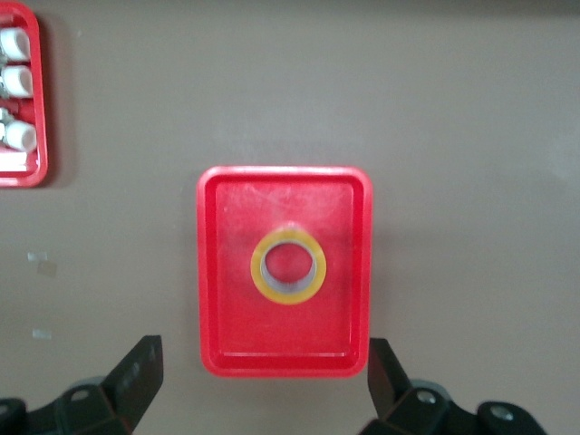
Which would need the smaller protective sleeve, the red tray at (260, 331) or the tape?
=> The tape
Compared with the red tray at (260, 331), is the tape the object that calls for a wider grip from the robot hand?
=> No
